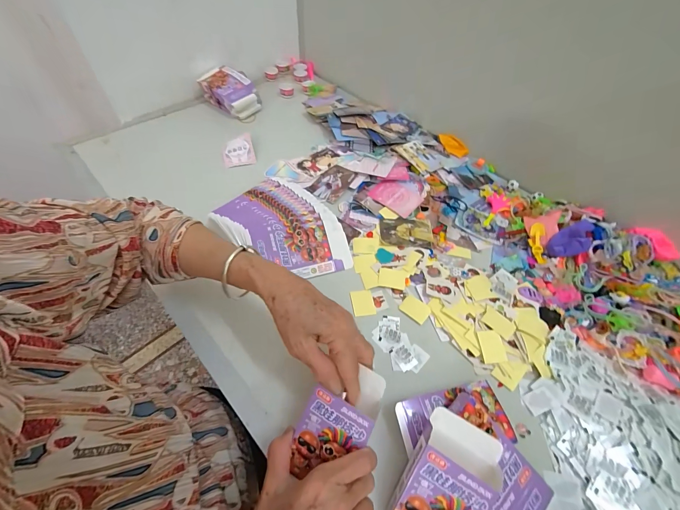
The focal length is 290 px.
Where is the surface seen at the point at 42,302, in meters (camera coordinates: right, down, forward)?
(-0.207, 0.033, 0.203)

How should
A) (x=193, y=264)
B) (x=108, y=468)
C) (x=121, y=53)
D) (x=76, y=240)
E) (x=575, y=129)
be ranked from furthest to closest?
(x=121, y=53) → (x=575, y=129) → (x=193, y=264) → (x=76, y=240) → (x=108, y=468)

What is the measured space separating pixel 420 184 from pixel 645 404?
42.7 cm

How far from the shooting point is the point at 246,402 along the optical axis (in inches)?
13.50

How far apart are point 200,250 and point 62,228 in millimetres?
105

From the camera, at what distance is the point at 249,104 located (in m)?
0.67

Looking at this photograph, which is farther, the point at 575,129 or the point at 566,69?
the point at 575,129

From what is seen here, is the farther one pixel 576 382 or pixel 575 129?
pixel 575 129

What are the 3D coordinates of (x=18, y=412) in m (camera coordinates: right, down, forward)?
(-0.176, 0.086, 0.160)

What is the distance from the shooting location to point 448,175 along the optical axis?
57.7 cm

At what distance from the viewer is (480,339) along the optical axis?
0.38m

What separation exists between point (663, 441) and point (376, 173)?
509 millimetres

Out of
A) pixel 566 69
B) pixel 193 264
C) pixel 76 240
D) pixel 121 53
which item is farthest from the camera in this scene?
pixel 121 53

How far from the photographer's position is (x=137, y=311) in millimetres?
1050

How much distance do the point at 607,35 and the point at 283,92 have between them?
637 mm

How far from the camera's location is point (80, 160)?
58.3 centimetres

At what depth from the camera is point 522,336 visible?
384 millimetres

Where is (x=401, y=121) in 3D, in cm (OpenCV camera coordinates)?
(14.0, -30.3, 66.5)

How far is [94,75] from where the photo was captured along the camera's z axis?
699mm

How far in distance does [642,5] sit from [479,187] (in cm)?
31.7

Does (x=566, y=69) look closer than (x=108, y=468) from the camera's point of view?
No

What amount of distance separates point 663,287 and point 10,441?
2.250ft

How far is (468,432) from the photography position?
0.904 ft
